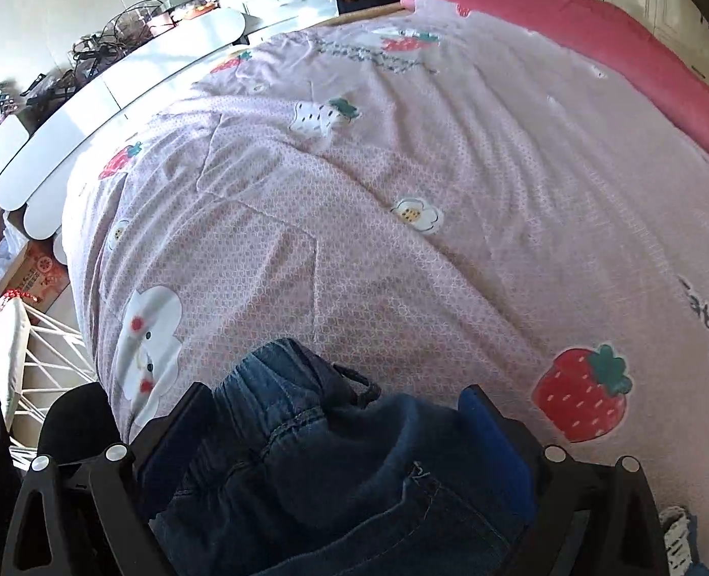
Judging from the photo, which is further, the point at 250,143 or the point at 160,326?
the point at 250,143

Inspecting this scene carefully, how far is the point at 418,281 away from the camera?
0.557ft

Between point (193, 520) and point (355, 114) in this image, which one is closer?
point (193, 520)

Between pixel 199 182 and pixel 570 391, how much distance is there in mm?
302

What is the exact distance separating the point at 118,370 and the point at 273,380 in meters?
0.158

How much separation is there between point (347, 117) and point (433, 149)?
0.087 metres

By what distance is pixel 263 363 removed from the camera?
4.13 inches

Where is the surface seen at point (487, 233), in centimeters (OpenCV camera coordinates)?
(8.4, -3.5, 18.2)

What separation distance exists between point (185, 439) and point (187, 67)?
1.313 m

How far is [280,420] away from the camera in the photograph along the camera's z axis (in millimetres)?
93

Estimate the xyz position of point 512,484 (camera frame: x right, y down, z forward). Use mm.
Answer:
(45, 54, 66)

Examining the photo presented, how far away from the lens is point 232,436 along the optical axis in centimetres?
9.4

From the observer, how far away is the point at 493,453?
80mm

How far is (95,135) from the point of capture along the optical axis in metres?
0.739

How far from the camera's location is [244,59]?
0.381 meters

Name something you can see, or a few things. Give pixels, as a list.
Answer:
- white rack (24, 354)
- pink duvet (593, 44)

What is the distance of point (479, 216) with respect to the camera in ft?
0.618

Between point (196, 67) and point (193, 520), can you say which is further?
point (196, 67)
